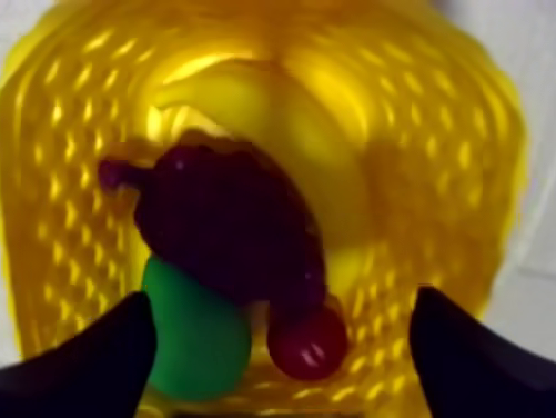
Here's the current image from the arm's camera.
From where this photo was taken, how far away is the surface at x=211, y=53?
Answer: 7.7 inches
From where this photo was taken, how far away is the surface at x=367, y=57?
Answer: 7.1 inches
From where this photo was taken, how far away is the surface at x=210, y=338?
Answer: 7.8 inches
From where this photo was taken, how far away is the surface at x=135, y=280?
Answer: 8.8 inches
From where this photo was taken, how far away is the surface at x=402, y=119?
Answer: 7.7 inches
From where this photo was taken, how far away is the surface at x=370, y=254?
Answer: 9.0 inches
